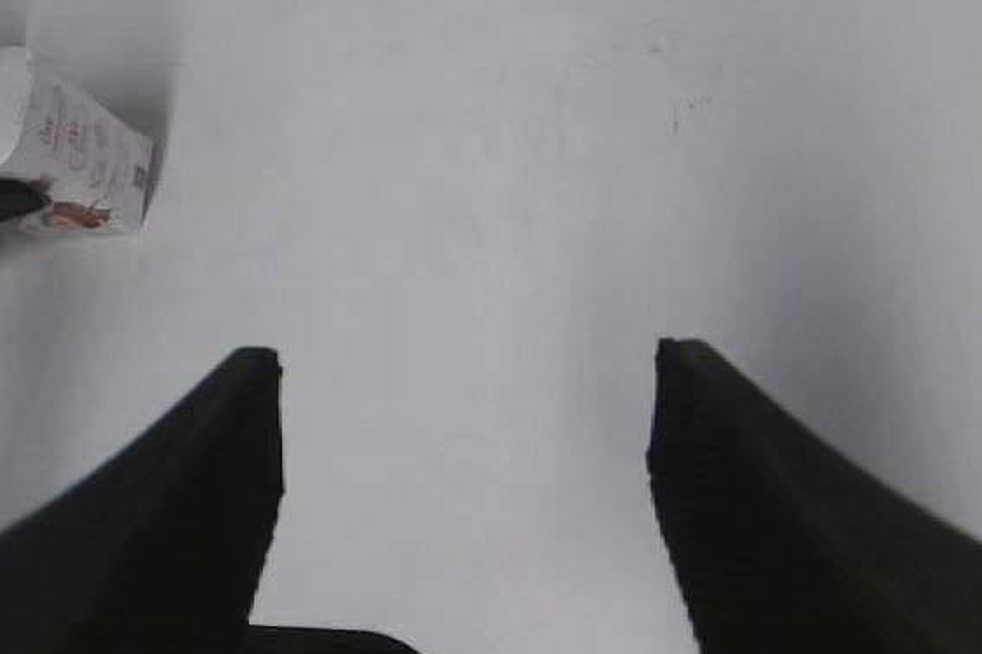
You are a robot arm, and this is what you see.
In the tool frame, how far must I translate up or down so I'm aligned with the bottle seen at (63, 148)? You'd move 46 millimeters down.
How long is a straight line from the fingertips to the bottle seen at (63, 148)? Close to 302 millimeters.
